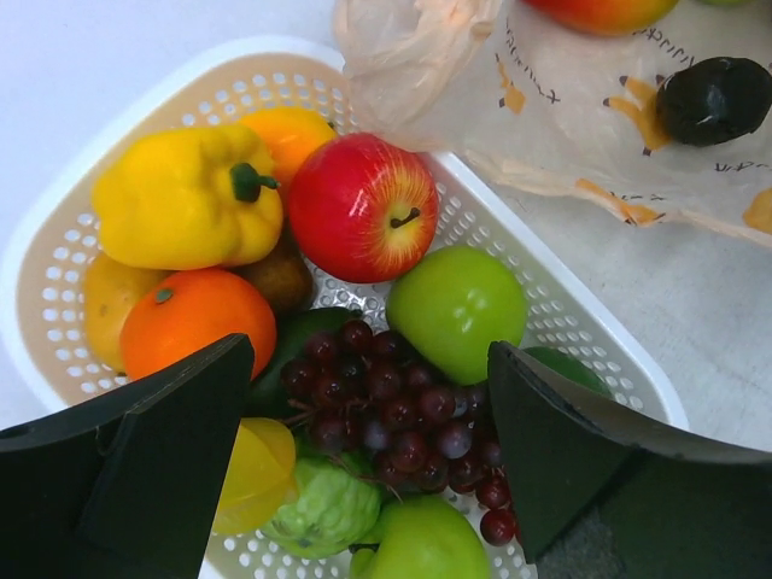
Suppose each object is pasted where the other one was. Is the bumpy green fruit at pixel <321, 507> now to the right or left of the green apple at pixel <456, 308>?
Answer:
right
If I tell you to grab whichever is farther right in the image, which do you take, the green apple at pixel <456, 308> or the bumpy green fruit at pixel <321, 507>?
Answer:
the green apple
